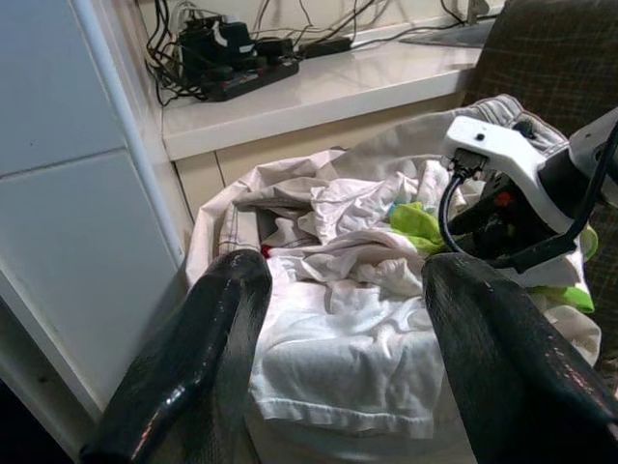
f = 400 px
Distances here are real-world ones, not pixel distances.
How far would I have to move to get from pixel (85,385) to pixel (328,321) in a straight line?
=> 279 millimetres
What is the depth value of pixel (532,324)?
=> 64 millimetres
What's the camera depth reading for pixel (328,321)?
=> 275 millimetres
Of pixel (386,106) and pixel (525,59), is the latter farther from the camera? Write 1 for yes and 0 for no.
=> 0
